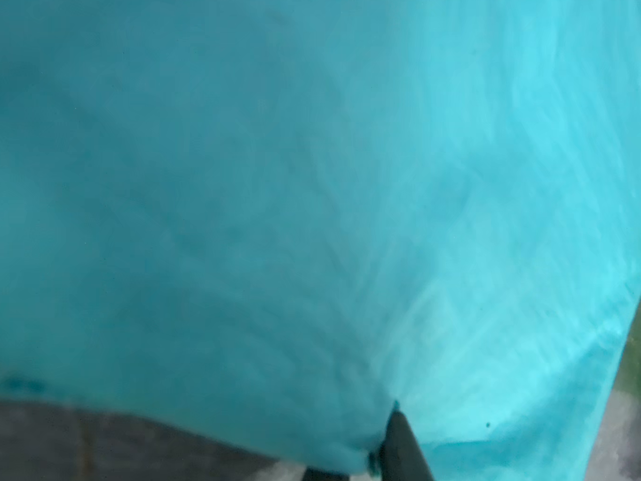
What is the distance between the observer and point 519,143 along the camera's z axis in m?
0.085

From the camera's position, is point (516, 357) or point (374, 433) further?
point (516, 357)

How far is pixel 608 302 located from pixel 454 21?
0.130m

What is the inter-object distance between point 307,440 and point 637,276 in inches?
6.65

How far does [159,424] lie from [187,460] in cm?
1.2

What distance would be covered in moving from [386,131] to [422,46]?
0.74 inches

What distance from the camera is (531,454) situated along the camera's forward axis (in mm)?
108

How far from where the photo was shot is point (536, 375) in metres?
0.109

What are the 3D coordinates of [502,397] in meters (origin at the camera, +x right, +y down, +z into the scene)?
(0.064, 0.052, 0.103)

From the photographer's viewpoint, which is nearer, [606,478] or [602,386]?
[602,386]

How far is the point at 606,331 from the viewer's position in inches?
4.90

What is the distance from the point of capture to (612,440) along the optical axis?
236 millimetres

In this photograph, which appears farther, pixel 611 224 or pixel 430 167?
pixel 611 224

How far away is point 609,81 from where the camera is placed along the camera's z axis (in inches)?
3.83

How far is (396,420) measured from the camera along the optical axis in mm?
76

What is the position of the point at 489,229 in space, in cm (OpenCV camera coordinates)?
(4.9, -0.3, 8.6)

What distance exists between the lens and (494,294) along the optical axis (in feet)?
0.300

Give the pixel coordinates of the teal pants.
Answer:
[344,167]
